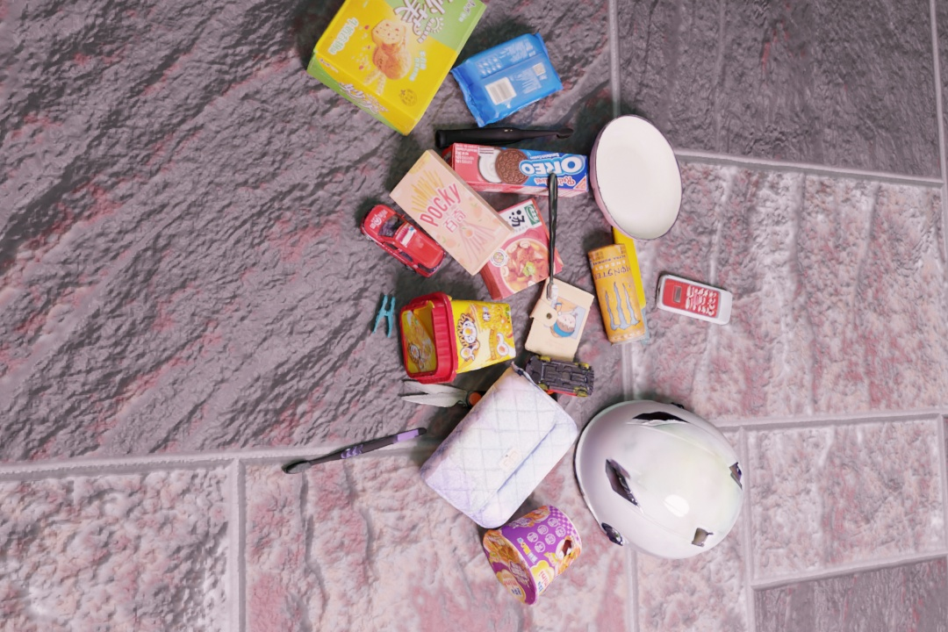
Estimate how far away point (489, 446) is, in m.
1.033
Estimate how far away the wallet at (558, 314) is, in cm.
117.3
